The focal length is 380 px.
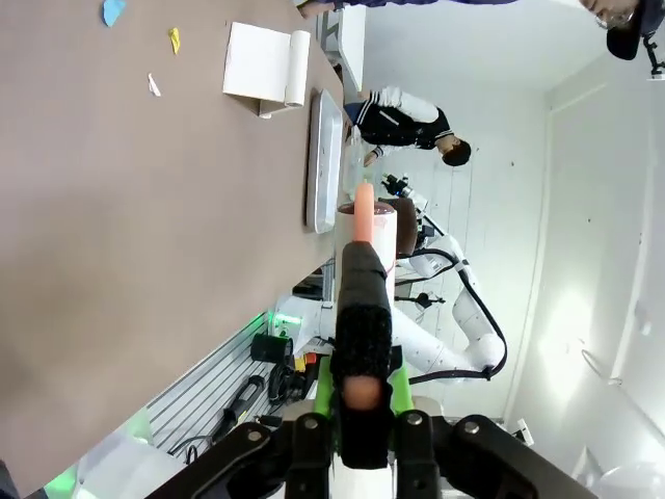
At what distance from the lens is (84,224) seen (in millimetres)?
244

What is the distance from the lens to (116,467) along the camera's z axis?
1.242ft

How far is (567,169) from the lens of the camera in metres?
2.94

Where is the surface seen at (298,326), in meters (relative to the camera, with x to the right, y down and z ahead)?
(-0.104, 0.217, 1.124)

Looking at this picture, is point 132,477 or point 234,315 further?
point 234,315

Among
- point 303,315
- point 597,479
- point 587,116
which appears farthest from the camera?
point 587,116

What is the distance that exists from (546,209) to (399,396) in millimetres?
4072

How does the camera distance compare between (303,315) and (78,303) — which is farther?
(303,315)

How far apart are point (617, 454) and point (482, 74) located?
3504 mm

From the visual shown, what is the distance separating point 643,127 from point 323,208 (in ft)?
7.06

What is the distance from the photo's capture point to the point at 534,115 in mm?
3434

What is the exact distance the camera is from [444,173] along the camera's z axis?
3860 millimetres

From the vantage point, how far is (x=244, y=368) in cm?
96.6

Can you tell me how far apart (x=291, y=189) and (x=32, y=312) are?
24.08 inches

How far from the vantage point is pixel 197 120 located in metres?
0.39

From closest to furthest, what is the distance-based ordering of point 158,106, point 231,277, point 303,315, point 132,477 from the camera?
point 158,106, point 132,477, point 231,277, point 303,315

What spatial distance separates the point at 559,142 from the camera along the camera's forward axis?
309.9cm

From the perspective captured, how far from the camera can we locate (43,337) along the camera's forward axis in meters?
0.20

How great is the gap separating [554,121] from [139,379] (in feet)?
13.36

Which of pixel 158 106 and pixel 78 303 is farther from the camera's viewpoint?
pixel 158 106

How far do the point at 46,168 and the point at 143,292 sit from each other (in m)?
0.16

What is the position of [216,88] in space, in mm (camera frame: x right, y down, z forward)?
(-143, -204, 417)

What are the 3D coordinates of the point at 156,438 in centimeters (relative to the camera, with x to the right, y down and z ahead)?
(-30.6, 31.7, 55.1)
